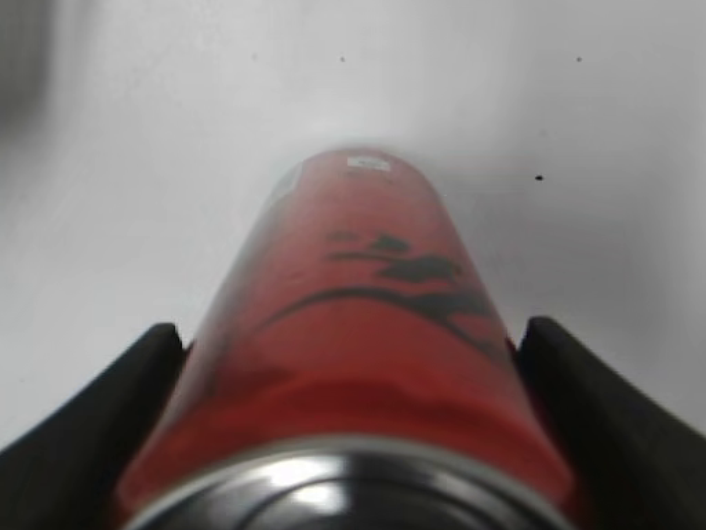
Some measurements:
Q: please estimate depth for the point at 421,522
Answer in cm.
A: 6.7
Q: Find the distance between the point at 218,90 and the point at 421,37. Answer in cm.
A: 6.2
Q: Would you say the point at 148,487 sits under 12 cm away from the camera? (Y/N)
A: Y
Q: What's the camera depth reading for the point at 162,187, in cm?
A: 21.3
